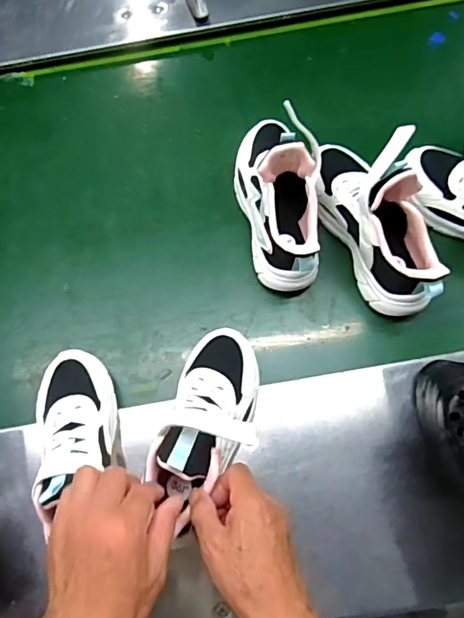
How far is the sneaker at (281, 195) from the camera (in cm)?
61.4
